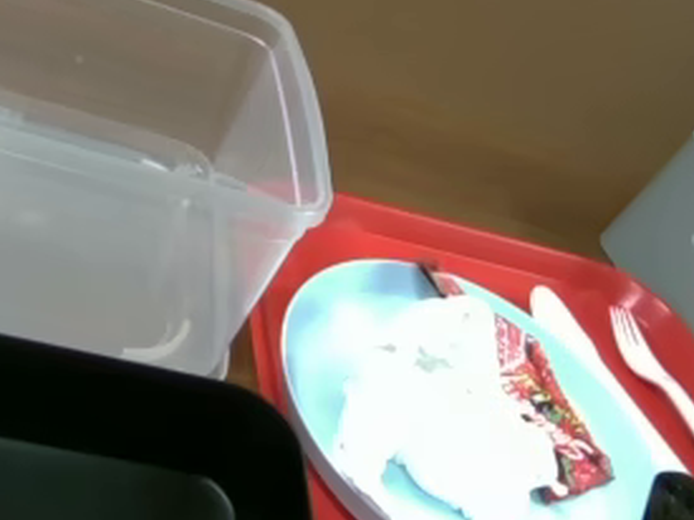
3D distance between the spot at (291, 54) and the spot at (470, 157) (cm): 30.0
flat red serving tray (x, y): (450, 236)
